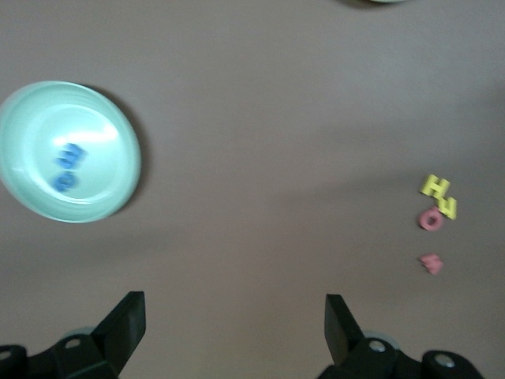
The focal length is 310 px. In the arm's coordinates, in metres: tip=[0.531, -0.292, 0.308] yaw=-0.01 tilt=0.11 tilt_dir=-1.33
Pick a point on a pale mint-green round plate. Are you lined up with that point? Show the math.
Pale mint-green round plate: at (71, 151)
Where the gripper would land: (242, 193)
Offset right in the image ≈ -0.251 m
Offset up in the image ≈ 0.069 m
Image right, in the arm's axes = (cos(yaw), sin(yaw)) = (cos(-0.01), sin(-0.01)) = (1.000, -0.010)
Image up, in the arm's axes = (-sin(yaw), cos(yaw)) = (0.010, 1.000)
Move = offset right × image right + offset up × image up = -0.251 × (1.000, -0.010) + 0.069 × (0.010, 1.000) = (-0.250, 0.072) m
Goal = tip + move = (0.531, -0.292) + (-0.250, 0.072) = (0.281, -0.220) m
Length of the move = √((-0.250)² + 0.072²) = 0.260 m
Lined up (within 0.02 m)? 0.260 ≥ 0.02, so no
